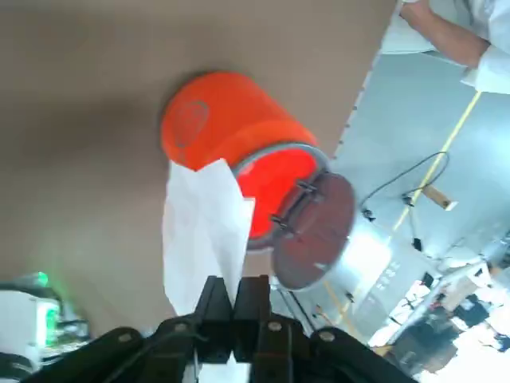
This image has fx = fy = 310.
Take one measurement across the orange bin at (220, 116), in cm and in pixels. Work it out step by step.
Physical span ≈ 20.3 cm
Edges: (181, 88), (287, 194)
Span in the image = √((287 − 181)² + (194 − 88)²) = 150 px
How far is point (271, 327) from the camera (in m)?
0.100
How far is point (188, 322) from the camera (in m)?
0.105
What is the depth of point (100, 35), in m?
0.360
